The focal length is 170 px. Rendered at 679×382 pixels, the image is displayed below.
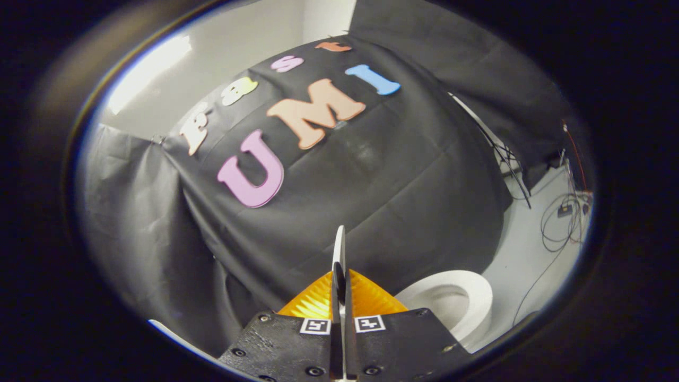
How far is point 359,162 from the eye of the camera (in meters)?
0.524

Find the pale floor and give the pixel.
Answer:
[525, 254]

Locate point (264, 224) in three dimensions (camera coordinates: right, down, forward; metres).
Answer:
(-0.264, 0.109, 0.520)

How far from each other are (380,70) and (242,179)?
0.800 metres

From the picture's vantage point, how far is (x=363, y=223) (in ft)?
1.660

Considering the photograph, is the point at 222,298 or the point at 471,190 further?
the point at 471,190

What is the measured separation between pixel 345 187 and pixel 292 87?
55.2cm

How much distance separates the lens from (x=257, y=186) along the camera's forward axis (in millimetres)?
534

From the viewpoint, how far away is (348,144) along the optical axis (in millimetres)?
530

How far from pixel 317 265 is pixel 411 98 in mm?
788

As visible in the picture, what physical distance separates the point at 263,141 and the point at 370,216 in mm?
477

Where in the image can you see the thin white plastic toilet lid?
[338,254]

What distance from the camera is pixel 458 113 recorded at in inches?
20.80

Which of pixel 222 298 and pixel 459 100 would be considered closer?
pixel 222 298

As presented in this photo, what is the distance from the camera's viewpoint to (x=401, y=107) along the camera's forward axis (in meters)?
0.540

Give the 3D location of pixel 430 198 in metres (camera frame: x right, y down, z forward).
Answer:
(0.278, 0.010, 0.502)

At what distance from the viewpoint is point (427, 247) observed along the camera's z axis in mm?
489

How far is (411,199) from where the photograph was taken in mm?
505
